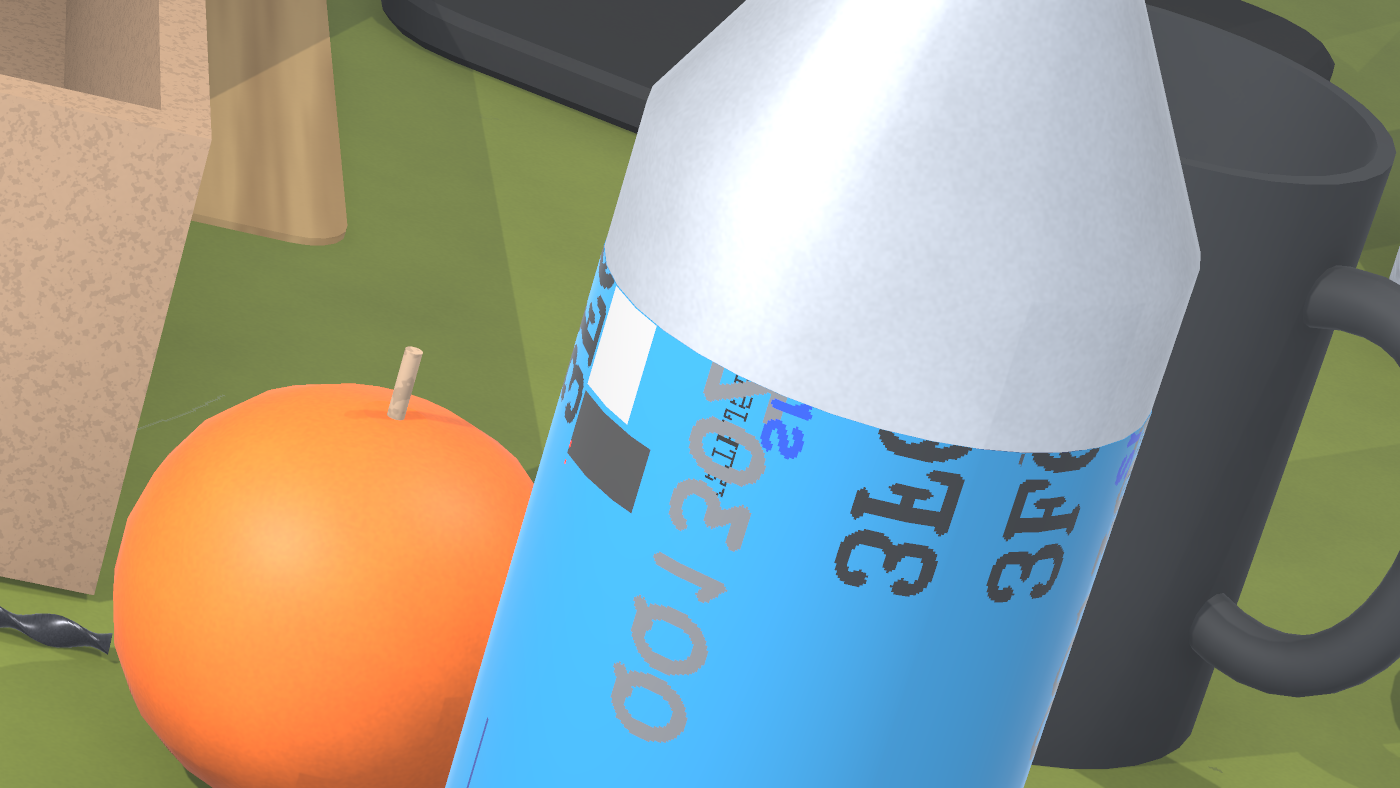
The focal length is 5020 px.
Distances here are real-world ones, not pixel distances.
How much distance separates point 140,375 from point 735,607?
170 millimetres

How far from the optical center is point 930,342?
1.897 feet

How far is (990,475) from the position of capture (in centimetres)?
58.7

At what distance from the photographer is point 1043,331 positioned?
581 millimetres

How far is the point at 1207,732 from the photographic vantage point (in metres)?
0.82

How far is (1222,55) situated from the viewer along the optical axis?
82.1 centimetres

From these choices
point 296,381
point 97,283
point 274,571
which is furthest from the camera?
point 296,381

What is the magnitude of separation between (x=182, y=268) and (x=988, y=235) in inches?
12.92

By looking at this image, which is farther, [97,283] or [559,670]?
[97,283]

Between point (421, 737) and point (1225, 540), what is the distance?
0.16 metres

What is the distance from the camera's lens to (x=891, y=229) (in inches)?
22.66

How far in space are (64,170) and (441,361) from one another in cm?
16.1

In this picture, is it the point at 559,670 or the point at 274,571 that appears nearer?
the point at 559,670

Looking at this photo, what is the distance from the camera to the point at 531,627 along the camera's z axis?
61.4 cm

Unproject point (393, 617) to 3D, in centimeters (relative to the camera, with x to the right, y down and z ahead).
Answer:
(-4.1, 3.0, 67.4)

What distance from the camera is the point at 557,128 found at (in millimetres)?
1002

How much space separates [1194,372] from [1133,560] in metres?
0.03

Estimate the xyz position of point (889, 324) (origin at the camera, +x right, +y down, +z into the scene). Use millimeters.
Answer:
(22, -8, 578)

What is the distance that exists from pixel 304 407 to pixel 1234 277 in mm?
154

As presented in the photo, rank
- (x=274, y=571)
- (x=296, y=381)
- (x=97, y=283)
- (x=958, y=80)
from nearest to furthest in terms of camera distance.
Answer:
(x=958, y=80), (x=274, y=571), (x=97, y=283), (x=296, y=381)

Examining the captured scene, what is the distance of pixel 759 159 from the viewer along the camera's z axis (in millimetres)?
582

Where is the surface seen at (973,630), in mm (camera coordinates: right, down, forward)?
(33, 28, 597)

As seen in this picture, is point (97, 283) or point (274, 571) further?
point (97, 283)
